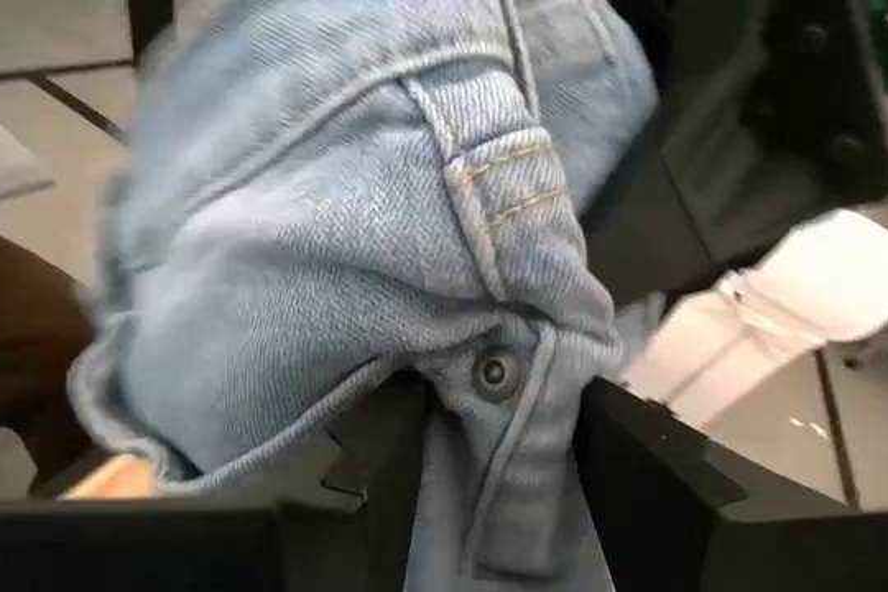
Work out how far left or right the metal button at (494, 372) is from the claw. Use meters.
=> left 0.003 metres
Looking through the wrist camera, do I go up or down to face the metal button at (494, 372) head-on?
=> up
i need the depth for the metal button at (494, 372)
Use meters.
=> 0.093 metres
